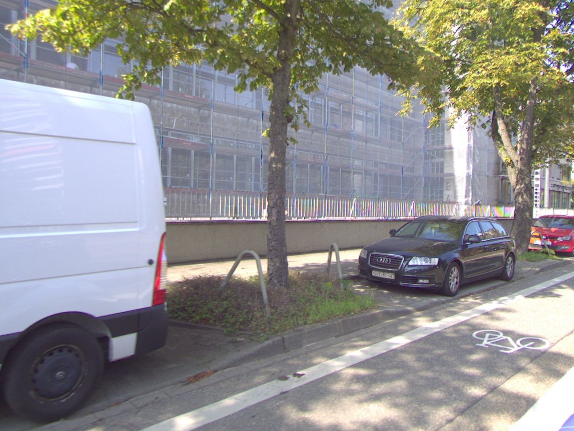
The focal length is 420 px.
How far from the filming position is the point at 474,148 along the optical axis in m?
31.7

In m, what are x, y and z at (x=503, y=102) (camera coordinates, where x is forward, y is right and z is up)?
(13.80, 6.83, 3.45)

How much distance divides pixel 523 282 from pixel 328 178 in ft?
51.6

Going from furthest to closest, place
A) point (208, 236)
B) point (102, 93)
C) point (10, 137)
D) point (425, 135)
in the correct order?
point (425, 135) → point (208, 236) → point (102, 93) → point (10, 137)

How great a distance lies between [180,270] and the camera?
27.5 feet

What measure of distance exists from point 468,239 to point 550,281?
2745 mm

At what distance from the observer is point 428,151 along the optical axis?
3281cm

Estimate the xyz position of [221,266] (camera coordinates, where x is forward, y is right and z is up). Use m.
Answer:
(9.09, -1.43, -1.09)

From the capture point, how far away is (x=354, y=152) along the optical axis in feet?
96.3

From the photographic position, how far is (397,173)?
3033 cm

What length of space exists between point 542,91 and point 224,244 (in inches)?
418

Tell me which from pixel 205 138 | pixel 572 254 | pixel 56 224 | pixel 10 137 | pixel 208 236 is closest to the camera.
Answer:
pixel 10 137

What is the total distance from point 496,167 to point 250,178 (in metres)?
23.8

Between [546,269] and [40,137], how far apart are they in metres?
12.6

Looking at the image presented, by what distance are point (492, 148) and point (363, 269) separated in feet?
107

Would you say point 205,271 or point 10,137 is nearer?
point 10,137

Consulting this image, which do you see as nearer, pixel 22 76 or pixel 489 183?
pixel 22 76

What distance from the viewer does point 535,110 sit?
42.9 feet

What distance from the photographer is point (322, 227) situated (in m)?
12.9

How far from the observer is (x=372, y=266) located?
808 centimetres

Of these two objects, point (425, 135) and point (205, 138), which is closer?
point (205, 138)

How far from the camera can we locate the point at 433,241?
832 cm

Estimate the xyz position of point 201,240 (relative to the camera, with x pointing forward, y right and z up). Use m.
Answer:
(9.75, -2.02, -0.57)
